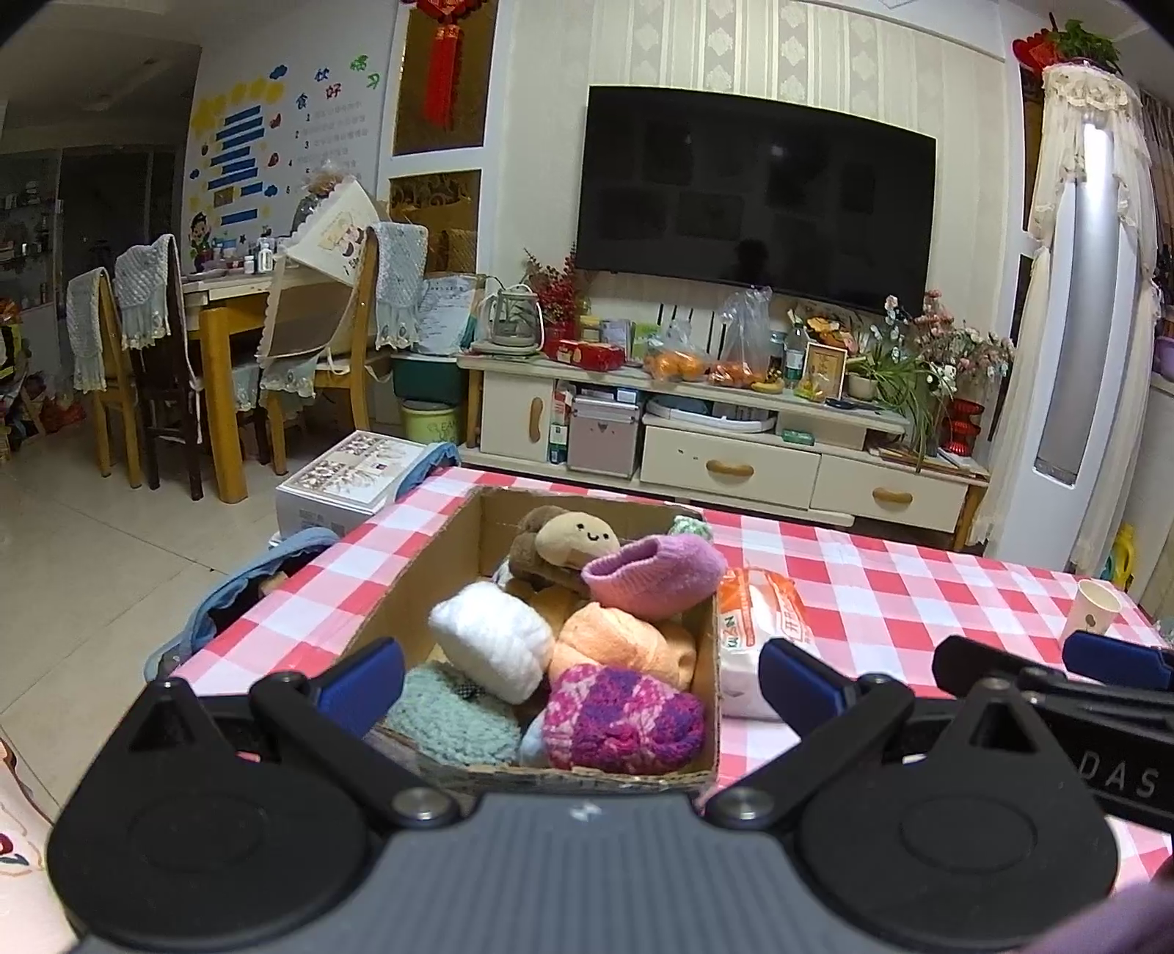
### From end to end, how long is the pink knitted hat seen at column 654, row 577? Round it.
Best guess, 8 centimeters.

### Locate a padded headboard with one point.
No padded headboard in view, so I can't say.

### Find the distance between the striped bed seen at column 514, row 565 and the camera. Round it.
This image doesn't seem to have a striped bed in it.

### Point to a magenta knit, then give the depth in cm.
column 624, row 720, 25 centimeters

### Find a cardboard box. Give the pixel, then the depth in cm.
column 441, row 547, 41 centimeters

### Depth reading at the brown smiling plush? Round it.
It's about 34 centimeters away.

